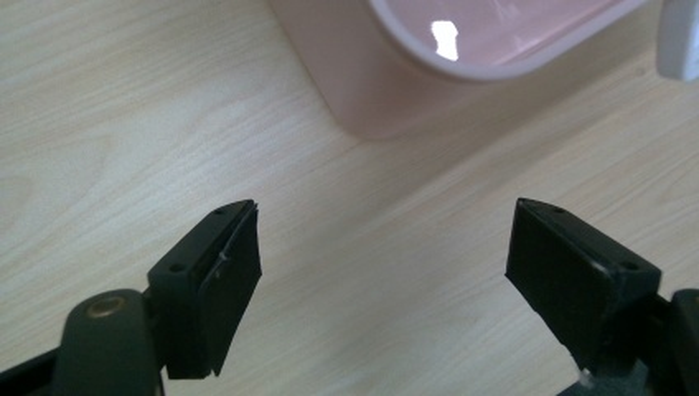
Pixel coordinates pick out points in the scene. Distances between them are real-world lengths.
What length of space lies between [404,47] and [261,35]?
0.140 meters

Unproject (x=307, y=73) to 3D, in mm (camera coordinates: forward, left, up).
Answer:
(190, 23, 66)

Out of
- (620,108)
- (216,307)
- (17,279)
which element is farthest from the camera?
(620,108)

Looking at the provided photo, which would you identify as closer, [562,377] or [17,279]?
[17,279]

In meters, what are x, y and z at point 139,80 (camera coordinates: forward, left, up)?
(0.178, 0.106, 0.059)

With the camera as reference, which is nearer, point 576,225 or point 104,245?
point 576,225

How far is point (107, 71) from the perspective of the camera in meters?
0.176

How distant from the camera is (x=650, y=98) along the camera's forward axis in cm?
22.3

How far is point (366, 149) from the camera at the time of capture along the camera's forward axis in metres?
0.197

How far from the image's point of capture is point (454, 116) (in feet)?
0.669

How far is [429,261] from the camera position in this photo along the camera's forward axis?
205 mm

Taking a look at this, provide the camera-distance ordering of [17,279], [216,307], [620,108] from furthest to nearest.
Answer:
[620,108], [17,279], [216,307]

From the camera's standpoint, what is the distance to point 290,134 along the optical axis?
0.625 ft

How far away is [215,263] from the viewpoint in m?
0.074

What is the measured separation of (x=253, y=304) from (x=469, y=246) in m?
0.126

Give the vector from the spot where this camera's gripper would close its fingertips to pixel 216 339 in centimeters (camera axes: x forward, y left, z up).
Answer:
(-4.0, 3.7, -2.1)

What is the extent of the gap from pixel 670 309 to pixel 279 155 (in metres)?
0.163

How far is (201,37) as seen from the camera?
18.2cm

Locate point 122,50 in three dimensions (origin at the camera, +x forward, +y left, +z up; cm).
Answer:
(17.7, 11.3, 7.4)

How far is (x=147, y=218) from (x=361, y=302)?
0.121 m

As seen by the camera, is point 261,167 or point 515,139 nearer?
point 261,167

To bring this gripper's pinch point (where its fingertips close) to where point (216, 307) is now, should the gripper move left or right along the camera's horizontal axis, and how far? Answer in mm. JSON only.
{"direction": "left", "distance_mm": 37}

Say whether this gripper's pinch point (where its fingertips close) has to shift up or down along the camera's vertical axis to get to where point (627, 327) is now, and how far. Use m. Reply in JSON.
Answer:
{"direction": "down", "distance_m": 0.017}

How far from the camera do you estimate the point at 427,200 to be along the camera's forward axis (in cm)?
20.3

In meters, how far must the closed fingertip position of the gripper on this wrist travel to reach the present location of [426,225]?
0.097

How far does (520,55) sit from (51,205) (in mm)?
263

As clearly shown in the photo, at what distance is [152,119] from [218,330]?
0.476ft
